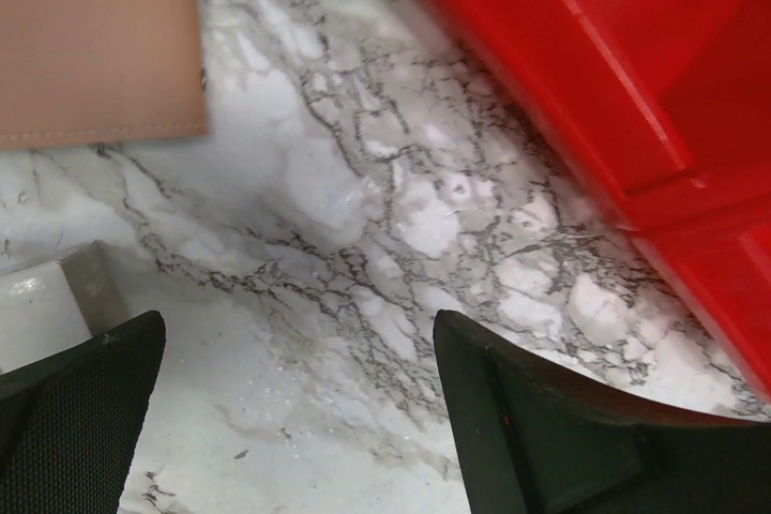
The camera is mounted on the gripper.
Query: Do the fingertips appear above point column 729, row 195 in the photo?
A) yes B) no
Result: B
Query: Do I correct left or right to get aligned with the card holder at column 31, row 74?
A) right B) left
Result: B
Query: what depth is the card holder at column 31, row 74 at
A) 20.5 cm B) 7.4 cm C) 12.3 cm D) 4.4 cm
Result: C
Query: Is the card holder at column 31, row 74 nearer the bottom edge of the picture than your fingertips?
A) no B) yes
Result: A
